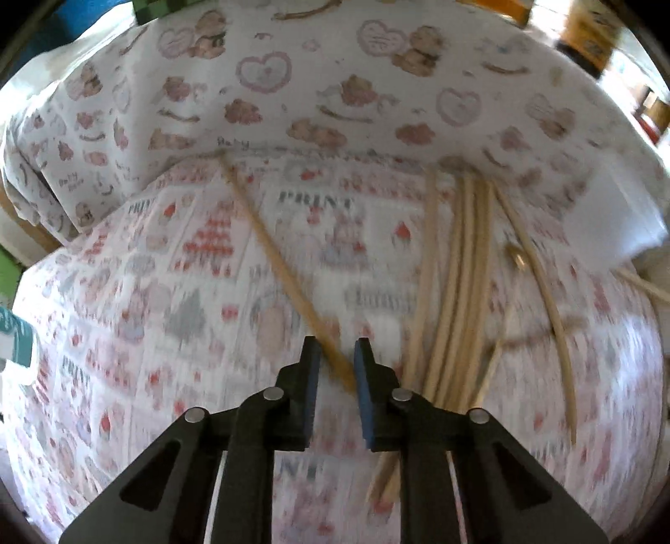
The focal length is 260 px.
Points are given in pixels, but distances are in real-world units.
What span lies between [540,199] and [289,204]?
0.250 meters

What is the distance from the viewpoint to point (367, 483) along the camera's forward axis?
0.329ft

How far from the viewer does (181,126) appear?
0.513 ft

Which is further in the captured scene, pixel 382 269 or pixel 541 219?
pixel 541 219

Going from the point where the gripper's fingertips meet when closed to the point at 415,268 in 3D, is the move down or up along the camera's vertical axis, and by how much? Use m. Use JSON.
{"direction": "up", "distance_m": 0.042}

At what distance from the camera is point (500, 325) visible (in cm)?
13.9

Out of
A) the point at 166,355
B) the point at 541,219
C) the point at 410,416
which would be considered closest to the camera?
the point at 410,416

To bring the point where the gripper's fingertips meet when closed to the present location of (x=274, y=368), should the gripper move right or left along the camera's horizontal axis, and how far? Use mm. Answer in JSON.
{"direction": "left", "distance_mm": 30}

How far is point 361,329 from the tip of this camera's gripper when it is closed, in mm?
19

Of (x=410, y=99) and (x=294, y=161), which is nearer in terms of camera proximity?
(x=410, y=99)

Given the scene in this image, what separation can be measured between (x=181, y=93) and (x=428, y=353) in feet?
0.797

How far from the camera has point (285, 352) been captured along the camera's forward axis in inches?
5.12

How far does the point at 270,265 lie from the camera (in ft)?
0.496

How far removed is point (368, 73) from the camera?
123 millimetres

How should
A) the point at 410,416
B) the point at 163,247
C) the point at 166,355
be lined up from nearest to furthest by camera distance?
the point at 410,416 < the point at 166,355 < the point at 163,247

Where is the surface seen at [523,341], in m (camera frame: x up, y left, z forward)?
(-0.041, -0.127, 0.134)

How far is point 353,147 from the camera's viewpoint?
18.8 centimetres

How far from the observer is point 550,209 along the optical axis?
191 millimetres

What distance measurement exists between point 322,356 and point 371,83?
0.554ft

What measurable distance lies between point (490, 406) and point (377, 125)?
0.665 ft

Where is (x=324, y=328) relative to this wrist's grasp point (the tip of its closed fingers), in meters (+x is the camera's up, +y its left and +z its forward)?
(0.009, 0.004, 0.005)

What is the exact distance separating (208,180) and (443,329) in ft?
0.668

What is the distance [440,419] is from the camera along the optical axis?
67 millimetres

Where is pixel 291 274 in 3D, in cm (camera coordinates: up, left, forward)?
(0.3, 2.4, 14.9)

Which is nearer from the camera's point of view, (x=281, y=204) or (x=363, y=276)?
(x=363, y=276)

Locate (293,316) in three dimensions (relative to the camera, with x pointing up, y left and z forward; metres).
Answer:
(-0.020, 0.022, 0.138)
